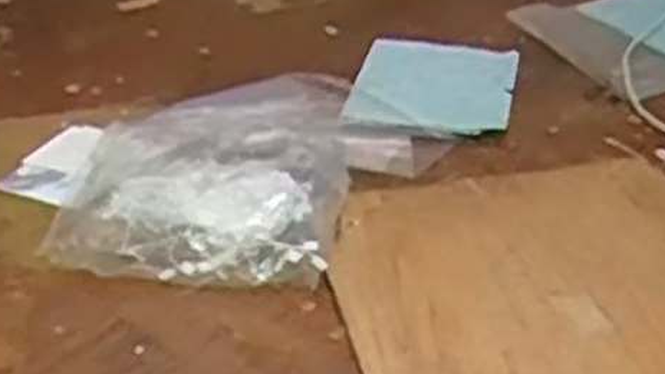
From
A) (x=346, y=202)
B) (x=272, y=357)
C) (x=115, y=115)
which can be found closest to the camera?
(x=272, y=357)

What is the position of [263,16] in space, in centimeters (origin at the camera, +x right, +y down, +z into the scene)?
(-6.4, -15.8, 105.3)

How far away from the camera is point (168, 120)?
0.85 metres

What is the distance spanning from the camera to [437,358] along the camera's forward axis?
1.965 feet

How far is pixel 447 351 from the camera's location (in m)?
0.60

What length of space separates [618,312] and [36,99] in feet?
1.63

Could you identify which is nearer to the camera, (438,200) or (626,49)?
(438,200)

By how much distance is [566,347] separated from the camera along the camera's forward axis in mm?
606

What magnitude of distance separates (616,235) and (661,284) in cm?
5.3

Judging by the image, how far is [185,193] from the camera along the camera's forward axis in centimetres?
73.1

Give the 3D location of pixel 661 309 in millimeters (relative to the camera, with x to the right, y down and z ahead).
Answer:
(190, 71, 635)

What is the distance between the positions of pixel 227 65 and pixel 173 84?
0.05 metres

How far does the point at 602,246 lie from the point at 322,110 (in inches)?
10.56

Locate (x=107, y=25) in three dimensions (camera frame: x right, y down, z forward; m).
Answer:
(-0.204, -0.146, 1.036)

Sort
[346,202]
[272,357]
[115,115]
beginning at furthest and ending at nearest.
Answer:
[115,115] > [346,202] > [272,357]

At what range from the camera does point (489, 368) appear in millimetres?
589

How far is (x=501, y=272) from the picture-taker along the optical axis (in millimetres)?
673

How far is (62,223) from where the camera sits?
0.71 m

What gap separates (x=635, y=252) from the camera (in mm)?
683

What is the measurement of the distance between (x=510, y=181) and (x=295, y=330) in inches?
8.38

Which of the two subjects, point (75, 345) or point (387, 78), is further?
point (387, 78)

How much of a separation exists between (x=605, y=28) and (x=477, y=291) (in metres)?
0.44
